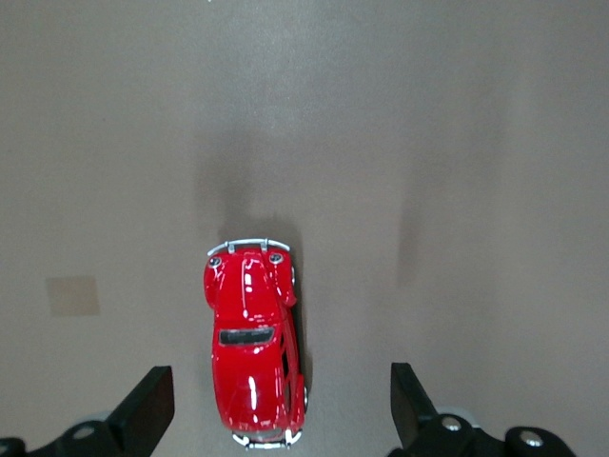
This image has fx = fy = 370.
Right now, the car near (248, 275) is 5 cm from the gripper tips.
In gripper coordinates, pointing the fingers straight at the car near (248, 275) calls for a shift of 2 cm left and 4 cm up.
